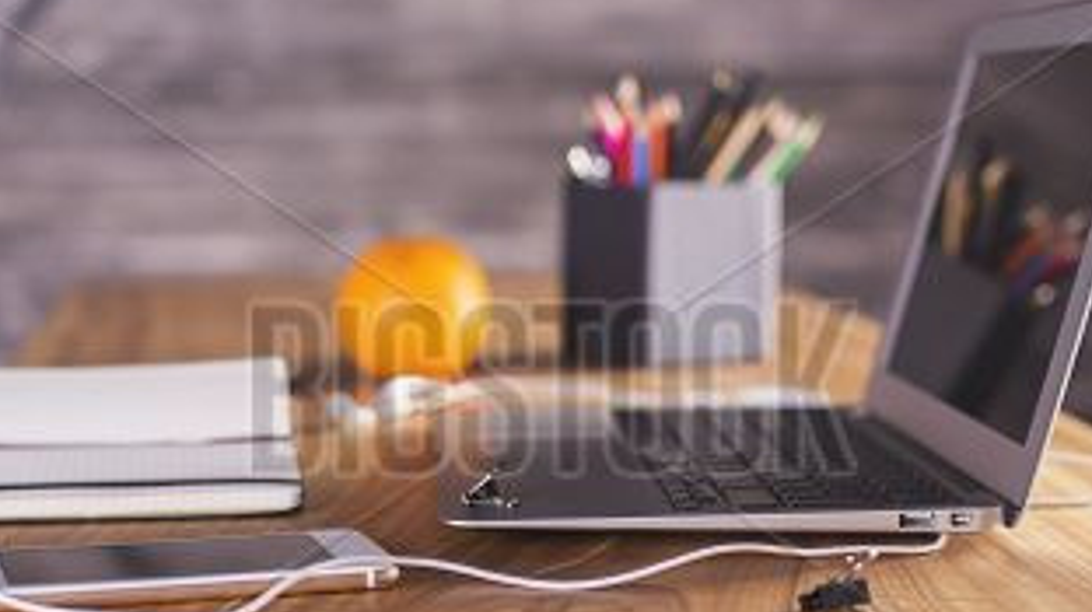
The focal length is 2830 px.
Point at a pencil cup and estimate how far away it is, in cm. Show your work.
Position in the image: (670, 274)
Endpoints: (565, 288), (778, 257)
Apparent size = sqrt((778 - 565)^2 + (288 - 257)^2) = 215 px
Actual size: about 10.1 cm
Distance from the camera = focal length * actual size / apparent size = 2830 * 10.1 / 215 = 132.9 cm
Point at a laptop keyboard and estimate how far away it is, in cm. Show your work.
Position in the image: (775, 459)
Endpoints: (624, 438), (960, 498)
Apparent size = sqrt((960 - 624)^2 + (498 - 438)^2) = 341 px
Actual size: about 12.5 cm
Distance from the camera = focal length * actual size / apparent size = 2830 * 12.5 / 341 = 103.7 cm
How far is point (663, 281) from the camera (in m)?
1.313
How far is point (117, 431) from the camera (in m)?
1.057
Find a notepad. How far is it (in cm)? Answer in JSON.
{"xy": [110, 442], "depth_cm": 105.3}
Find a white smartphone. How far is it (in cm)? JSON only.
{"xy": [173, 568], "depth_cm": 88.4}
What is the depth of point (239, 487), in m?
0.984
